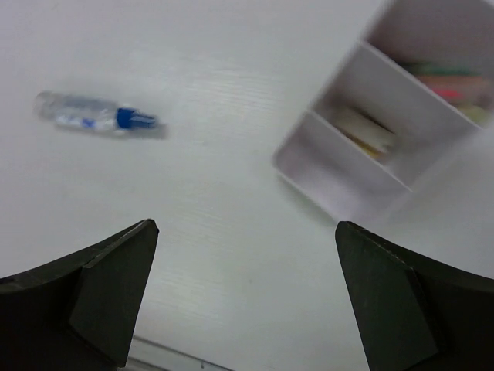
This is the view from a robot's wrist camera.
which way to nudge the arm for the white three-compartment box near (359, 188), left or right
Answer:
right
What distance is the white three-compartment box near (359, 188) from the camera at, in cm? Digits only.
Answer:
29.1
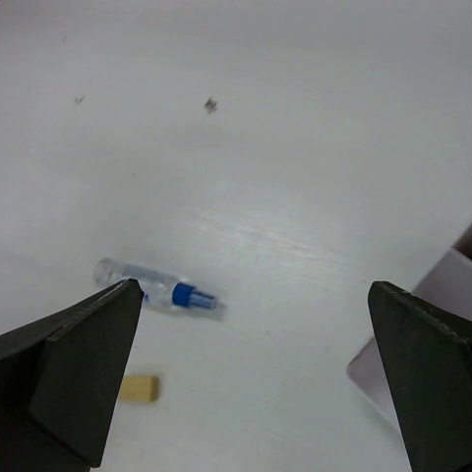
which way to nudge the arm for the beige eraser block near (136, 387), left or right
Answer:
left
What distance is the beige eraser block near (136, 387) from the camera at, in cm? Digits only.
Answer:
35.5
